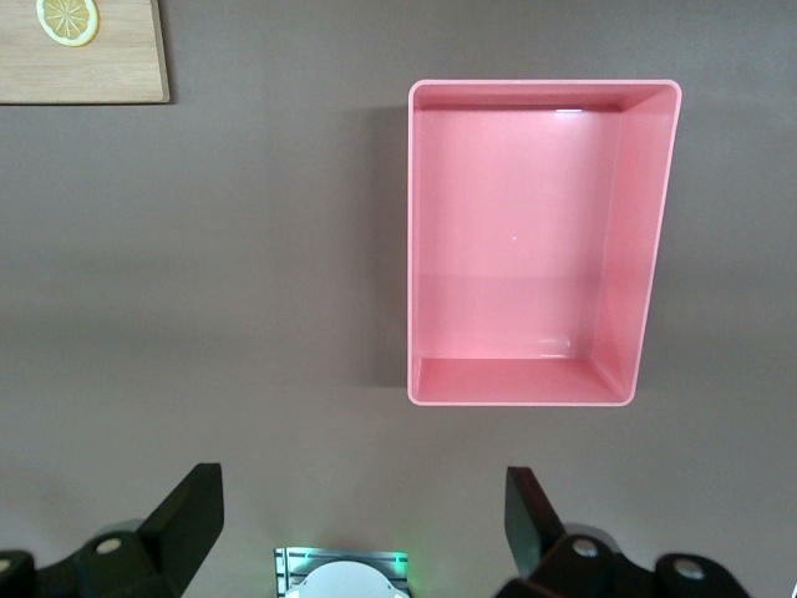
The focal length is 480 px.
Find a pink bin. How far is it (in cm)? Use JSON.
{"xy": [538, 177], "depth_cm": 53.8}
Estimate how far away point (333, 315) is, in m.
0.593
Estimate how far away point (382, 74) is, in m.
0.512
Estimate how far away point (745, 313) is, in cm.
57.7
